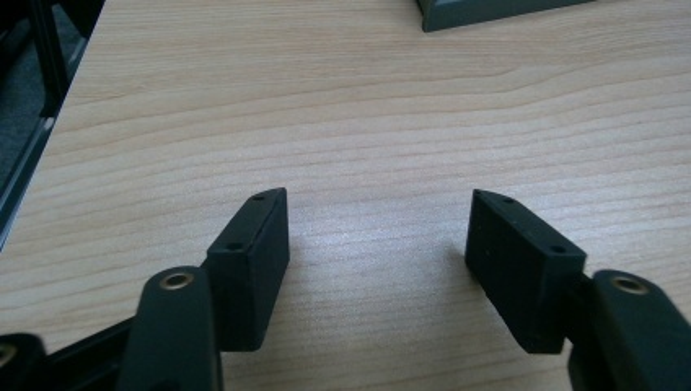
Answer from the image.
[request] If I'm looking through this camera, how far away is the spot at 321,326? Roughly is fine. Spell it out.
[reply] ten centimetres
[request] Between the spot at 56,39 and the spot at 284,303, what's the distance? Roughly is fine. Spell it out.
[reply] one hundred thirty centimetres
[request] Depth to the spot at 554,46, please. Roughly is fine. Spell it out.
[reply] sixteen centimetres
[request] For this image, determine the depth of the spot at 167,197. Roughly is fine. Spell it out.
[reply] twelve centimetres
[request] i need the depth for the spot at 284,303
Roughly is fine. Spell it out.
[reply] ten centimetres
